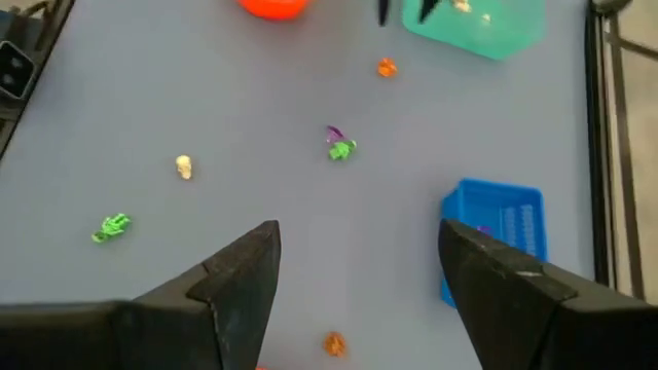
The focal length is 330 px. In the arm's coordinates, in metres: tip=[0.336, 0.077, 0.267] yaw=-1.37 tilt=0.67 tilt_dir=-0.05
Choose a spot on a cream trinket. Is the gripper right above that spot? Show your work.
Cream trinket: at (183, 167)
Where the gripper would land: (289, 268)
Offset right in the image ≈ -0.117 m
Offset up in the image ≈ 0.101 m
Image right, in the arm's axes = (cos(yaw), sin(yaw)) = (cos(-1.37), sin(-1.37)) = (0.199, -0.980)
Image up, in the arm's axes = (-sin(yaw), cos(yaw)) = (0.980, 0.199)
Move = offset right × image right + offset up × image up = -0.117 × (0.199, -0.980) + 0.101 × (0.980, 0.199) = (0.076, 0.135) m
Target = tip + move = (0.336, 0.077) + (0.076, 0.135) = (0.412, 0.212) m
Length of the move = √(0.076² + 0.135²) = 0.155 m
Lined up (within 0.02 m)? 0.155 ≥ 0.02, so no
